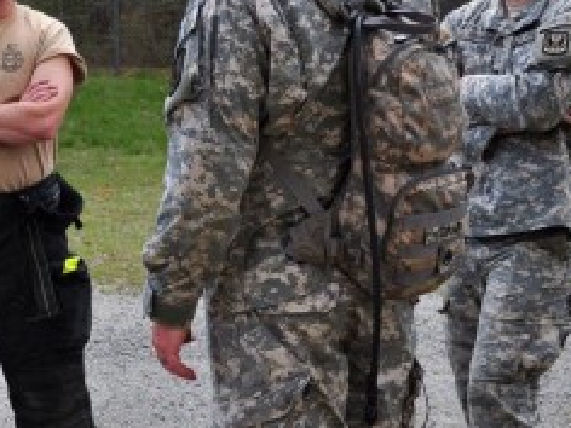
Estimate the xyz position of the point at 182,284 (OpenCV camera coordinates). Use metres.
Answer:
(-0.24, 0.16, 3.24)

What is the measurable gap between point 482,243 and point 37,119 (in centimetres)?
160

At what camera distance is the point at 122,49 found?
20.9 meters

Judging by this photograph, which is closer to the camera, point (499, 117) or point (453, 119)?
point (453, 119)

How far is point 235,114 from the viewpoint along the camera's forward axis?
124 inches

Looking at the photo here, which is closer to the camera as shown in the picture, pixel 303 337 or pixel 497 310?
pixel 303 337

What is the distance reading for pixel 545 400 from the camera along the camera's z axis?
6565mm

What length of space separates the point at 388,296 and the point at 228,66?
2.33ft

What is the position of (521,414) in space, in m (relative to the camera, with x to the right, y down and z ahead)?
(0.72, 0.62, 4.41)

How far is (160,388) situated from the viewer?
665cm

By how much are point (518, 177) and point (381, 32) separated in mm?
1304

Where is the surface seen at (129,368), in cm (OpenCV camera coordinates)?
(-79, 78, 697)

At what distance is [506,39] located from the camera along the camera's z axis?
14.8 ft

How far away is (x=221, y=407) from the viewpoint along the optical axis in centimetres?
336

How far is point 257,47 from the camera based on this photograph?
3.19 meters

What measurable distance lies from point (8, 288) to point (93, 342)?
2.61 m

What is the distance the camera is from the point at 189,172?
10.4 feet

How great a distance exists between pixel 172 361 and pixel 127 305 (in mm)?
4896

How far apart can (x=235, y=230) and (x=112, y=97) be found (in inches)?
611

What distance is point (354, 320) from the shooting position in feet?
11.3

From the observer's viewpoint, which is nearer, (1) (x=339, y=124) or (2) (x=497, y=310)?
(1) (x=339, y=124)
